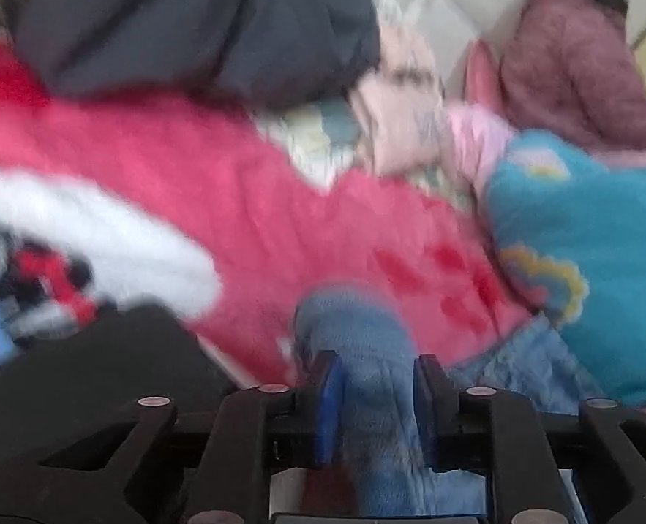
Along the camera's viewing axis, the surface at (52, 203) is 197 mm out.
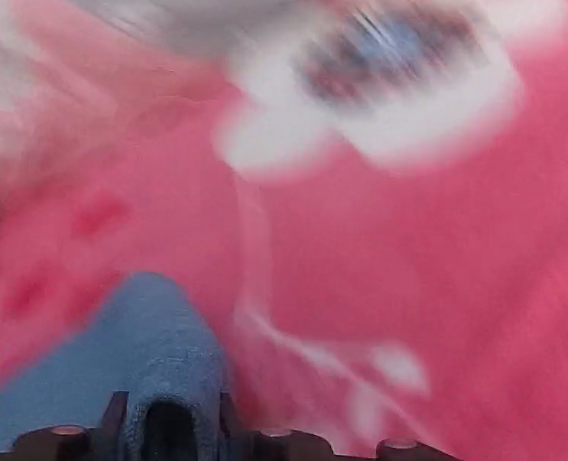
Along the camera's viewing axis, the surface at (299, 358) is 210 mm out.
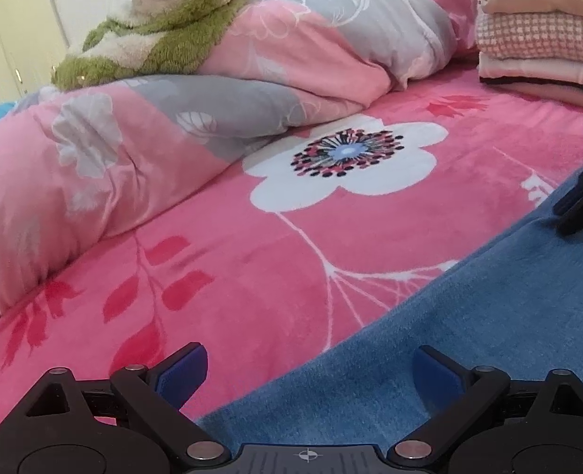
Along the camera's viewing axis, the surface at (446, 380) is 96 mm out.
